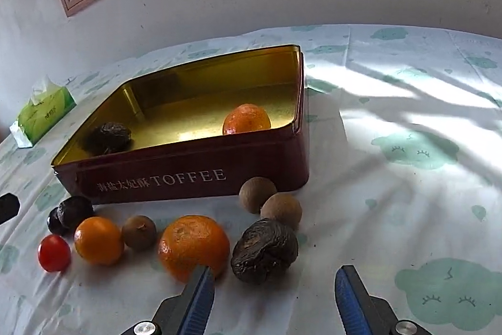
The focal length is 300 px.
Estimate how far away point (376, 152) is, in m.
0.217
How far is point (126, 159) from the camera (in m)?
0.198
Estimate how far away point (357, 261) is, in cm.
15.7
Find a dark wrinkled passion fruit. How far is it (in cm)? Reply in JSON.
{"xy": [266, 250], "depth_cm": 14.2}
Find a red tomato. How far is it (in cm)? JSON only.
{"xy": [53, 252], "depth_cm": 18.0}
